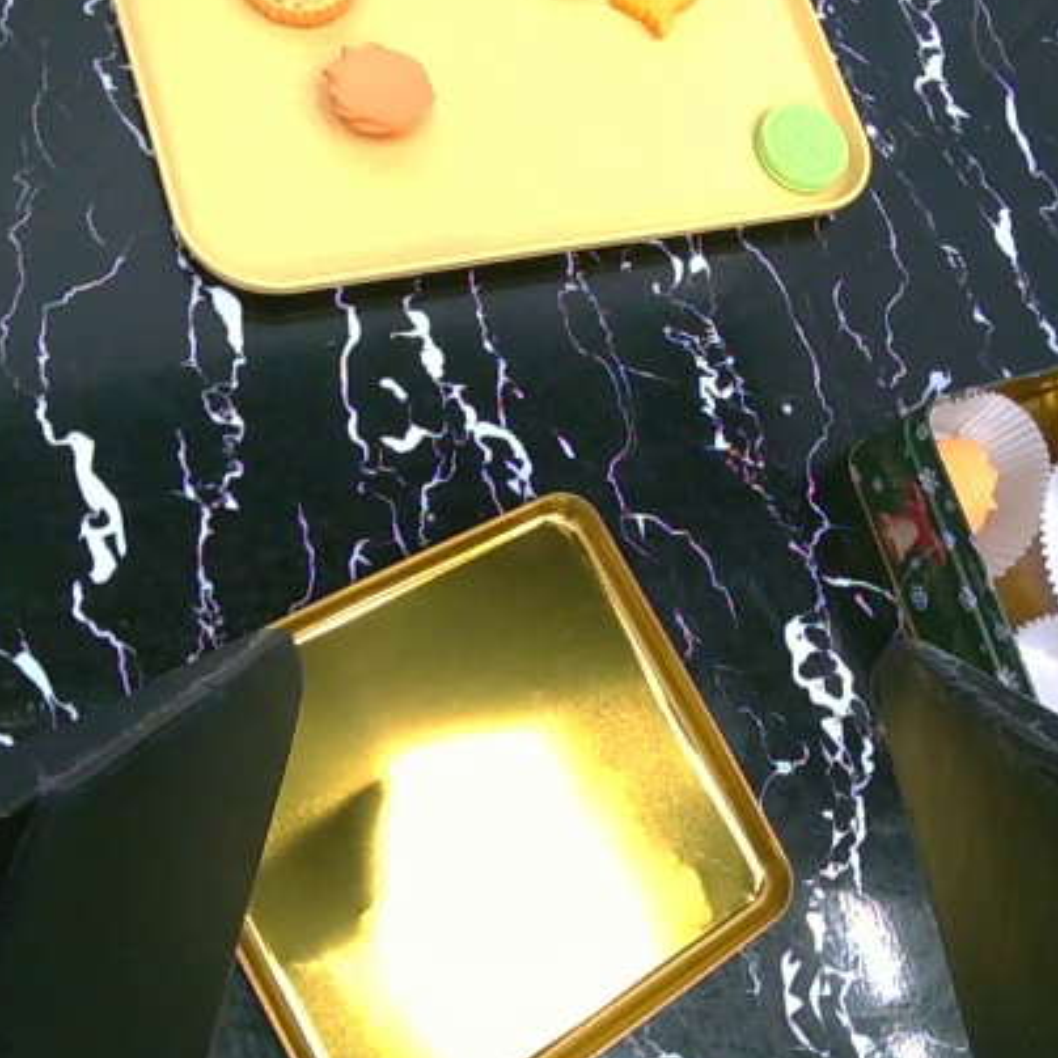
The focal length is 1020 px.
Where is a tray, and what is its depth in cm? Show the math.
Pixel: (522, 844)
Edges: (344, 592), (590, 1057)
Size in the image = √((590 - 344)² + (1057 - 592)²) = 526 px
True size ≈ 17.8 cm
Depth = focal length · true size / size in the image = 1020 · 17.8 / 526 = 34.5 cm
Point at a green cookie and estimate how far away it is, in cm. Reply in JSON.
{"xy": [800, 142], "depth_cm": 46.4}
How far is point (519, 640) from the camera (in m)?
0.371
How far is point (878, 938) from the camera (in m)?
0.389
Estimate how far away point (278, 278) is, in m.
0.376
